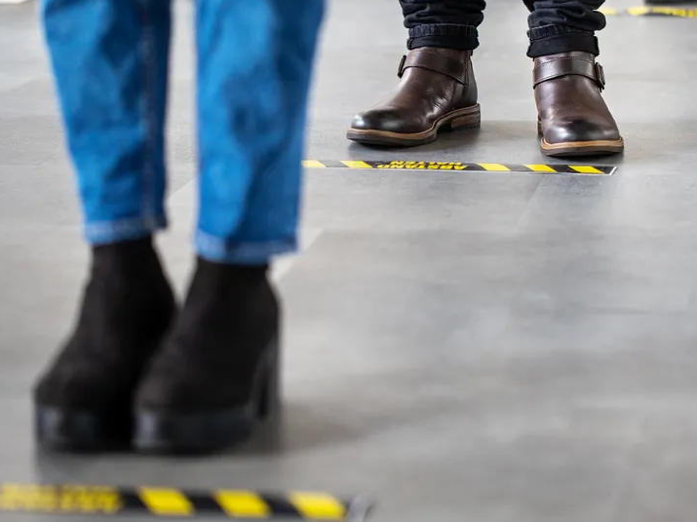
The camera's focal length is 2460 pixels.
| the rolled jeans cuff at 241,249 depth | 2186 mm. |
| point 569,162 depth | 3355 mm. |
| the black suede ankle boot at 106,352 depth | 2208 mm. |
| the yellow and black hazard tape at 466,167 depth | 3317 mm. |
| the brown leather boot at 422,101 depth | 3452 mm. |
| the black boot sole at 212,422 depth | 2183 mm. |
